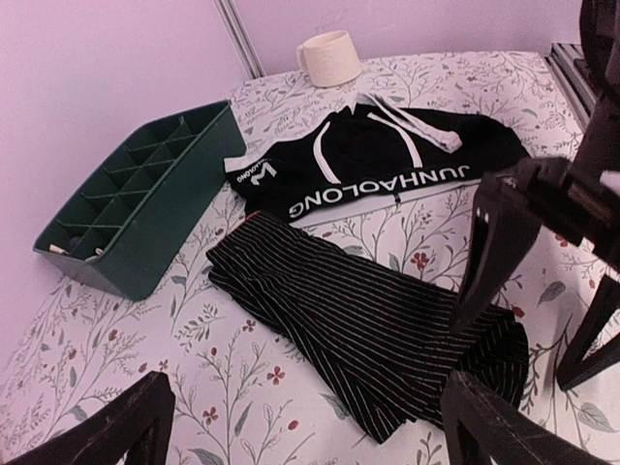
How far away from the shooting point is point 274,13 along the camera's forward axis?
68.3 centimetres

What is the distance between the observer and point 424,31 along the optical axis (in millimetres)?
588

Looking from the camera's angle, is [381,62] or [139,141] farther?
[381,62]

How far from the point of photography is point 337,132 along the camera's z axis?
0.422 metres

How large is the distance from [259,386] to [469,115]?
1.193 feet

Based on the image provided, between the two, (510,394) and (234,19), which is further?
(234,19)

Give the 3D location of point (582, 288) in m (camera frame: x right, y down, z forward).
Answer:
(0.208, 0.046, 0.187)

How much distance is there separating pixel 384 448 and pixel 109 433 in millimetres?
171

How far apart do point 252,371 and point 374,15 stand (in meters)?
0.704

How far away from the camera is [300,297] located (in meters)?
0.256

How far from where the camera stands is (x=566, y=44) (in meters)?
0.463

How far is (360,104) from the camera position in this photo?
0.452 meters

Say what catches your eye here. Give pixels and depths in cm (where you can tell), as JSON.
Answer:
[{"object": "cream cup", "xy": [329, 57], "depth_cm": 53.1}, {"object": "green divided tray", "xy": [137, 203]}]

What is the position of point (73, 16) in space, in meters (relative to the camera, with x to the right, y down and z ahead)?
(-0.407, -0.367, 0.393)

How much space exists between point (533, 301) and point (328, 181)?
0.239 m

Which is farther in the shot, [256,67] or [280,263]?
[256,67]

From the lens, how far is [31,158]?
38.1cm

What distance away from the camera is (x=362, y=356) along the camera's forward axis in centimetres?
20.6
